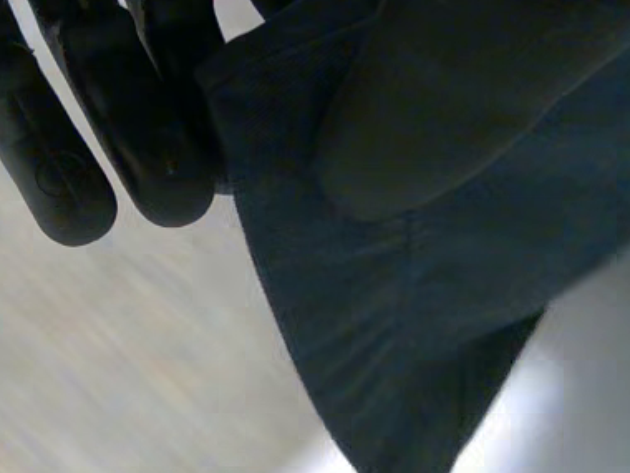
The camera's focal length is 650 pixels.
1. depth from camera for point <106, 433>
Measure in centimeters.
Approximately 56.5 cm.
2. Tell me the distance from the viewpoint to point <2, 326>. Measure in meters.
0.546 m or so.
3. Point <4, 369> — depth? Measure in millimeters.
The depth is 546 mm.
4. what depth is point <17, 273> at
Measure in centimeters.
Close to 54.8 cm.
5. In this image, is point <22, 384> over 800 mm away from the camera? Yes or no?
No
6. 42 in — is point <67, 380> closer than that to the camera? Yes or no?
Yes
